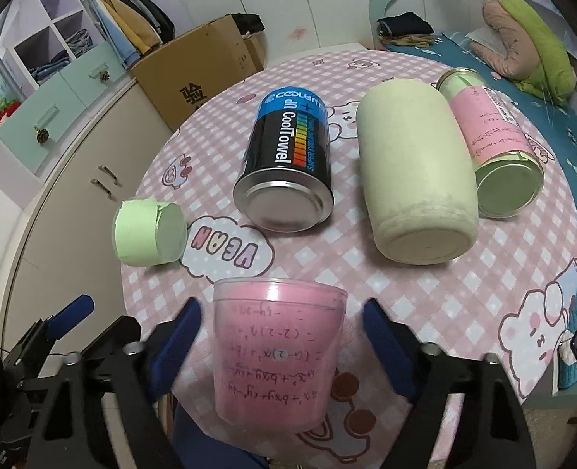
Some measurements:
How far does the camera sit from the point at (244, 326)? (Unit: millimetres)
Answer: 89 mm
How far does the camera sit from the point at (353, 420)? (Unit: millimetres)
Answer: 101 mm
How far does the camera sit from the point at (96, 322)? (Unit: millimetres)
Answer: 528 mm
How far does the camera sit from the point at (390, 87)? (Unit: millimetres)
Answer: 124 mm
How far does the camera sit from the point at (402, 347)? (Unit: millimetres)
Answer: 70 mm
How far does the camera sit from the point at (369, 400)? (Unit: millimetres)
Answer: 105 mm
